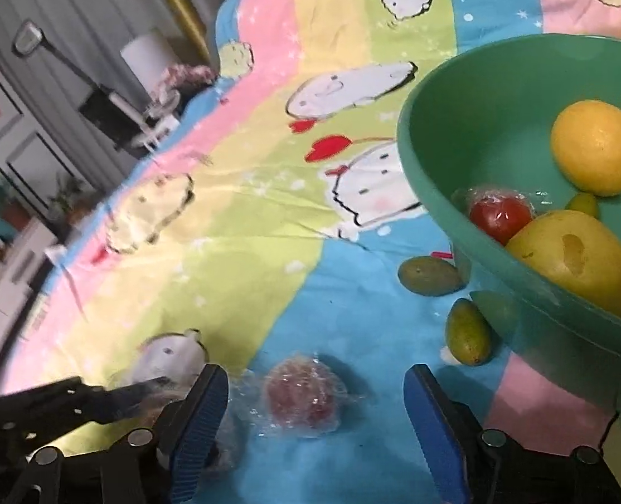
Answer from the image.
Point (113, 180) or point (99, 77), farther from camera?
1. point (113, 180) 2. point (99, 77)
1.
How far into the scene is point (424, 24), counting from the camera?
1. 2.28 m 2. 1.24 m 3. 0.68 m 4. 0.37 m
4.
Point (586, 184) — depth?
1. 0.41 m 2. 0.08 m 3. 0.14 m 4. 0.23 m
3.
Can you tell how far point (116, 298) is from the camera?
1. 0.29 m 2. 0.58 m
1.
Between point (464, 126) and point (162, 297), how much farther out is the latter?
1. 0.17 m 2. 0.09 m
2.
